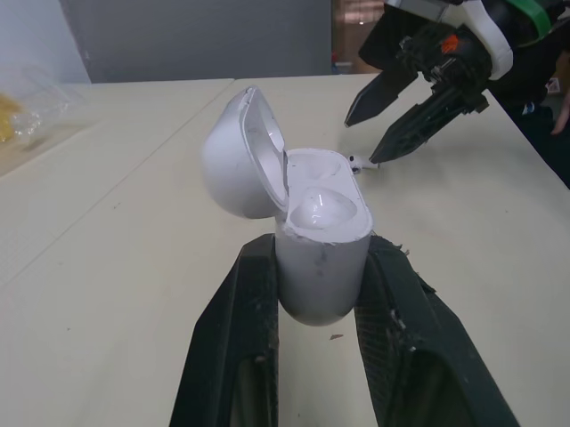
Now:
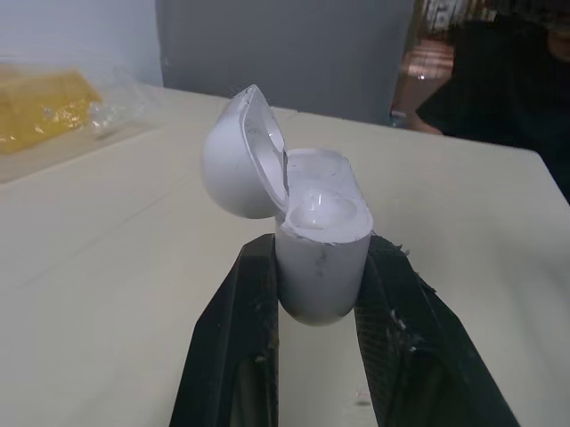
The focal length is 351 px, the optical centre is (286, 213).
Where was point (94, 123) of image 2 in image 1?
[17, 132]
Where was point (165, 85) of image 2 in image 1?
[92, 81]
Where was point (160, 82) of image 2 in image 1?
[86, 78]
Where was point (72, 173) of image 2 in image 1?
[3, 189]
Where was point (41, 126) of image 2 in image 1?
out of view
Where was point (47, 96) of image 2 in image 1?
out of view
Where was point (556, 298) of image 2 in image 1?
[503, 205]
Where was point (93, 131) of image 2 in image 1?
[18, 141]
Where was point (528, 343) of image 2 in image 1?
[482, 252]
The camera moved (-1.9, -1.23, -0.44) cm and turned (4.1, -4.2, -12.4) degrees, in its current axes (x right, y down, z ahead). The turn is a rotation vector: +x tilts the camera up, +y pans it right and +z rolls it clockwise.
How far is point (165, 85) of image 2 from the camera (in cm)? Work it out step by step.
Same point in image 1: (92, 81)
Lens distortion: small
Corrected for the turn = (92, 81) rotated by (-4.1, 4.2, 12.4) degrees = (157, 79)
Shift in x = 157 − 165 = -8 px, too small to triangulate
Estimated depth ≈ 79.8 cm
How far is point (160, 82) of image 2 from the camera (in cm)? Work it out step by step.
Same point in image 1: (86, 78)
Lens distortion: small
Corrected for the turn = (86, 78) rotated by (-4.1, 4.2, 12.4) degrees = (152, 76)
Shift in x = 152 − 160 = -8 px, too small to triangulate
Estimated depth ≈ 79.5 cm
